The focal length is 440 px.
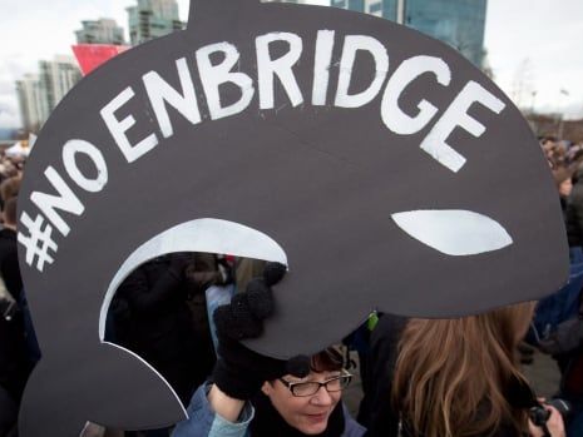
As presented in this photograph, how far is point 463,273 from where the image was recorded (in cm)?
78

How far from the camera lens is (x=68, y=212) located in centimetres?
94

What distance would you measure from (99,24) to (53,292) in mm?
7296

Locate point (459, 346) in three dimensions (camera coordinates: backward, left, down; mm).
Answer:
(-1366, -504, 386)

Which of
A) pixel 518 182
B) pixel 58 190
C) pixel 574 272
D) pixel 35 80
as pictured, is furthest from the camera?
pixel 35 80

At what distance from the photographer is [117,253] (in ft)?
3.03

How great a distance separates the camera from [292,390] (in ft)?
4.40

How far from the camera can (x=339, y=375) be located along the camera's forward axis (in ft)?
4.52

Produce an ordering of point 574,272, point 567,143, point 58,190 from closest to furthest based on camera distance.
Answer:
point 58,190
point 574,272
point 567,143

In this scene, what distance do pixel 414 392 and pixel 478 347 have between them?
0.24 meters

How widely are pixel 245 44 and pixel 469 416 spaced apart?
1164mm

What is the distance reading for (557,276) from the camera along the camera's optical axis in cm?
76

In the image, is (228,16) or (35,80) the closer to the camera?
(228,16)

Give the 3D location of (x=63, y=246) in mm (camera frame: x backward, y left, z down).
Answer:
(-945, 502, 61)

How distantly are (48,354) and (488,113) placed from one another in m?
1.04

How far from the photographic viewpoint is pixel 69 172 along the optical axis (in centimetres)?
93

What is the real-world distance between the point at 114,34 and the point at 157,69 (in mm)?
7401

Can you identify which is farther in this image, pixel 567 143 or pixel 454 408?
pixel 567 143

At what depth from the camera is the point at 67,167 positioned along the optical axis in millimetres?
931

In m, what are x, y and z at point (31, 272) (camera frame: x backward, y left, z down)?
(-0.97, 0.59, 0.12)

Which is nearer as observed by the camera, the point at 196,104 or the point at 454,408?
the point at 196,104

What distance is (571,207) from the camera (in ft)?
15.8

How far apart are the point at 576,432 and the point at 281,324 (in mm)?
2511
